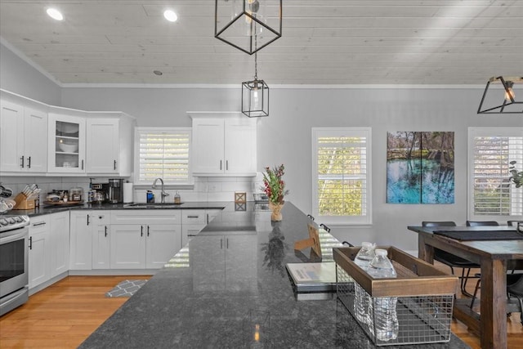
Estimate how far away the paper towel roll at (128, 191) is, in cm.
440.6
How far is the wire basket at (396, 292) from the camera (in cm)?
70.1
